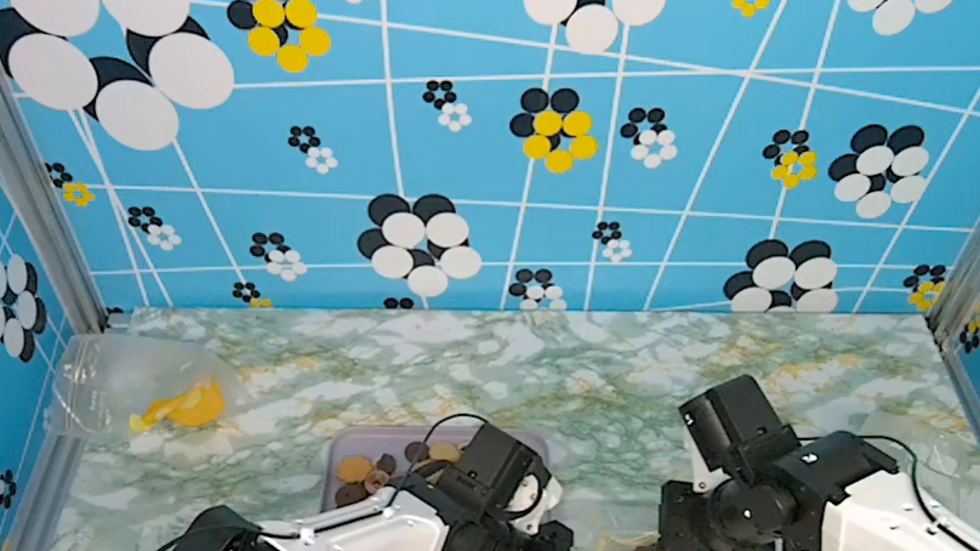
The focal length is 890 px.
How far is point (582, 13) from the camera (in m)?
0.94
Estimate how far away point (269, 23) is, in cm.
94.8
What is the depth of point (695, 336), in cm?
122.0
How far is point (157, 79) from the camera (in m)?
1.00
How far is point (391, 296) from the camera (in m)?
1.25
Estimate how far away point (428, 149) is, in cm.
106.7
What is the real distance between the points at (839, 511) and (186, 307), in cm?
95.3
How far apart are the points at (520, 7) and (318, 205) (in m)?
0.35
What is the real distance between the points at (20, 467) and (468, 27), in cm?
74.9
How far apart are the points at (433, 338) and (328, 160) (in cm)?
27.2
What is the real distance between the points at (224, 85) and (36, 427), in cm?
49.3
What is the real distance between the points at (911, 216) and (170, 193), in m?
0.94
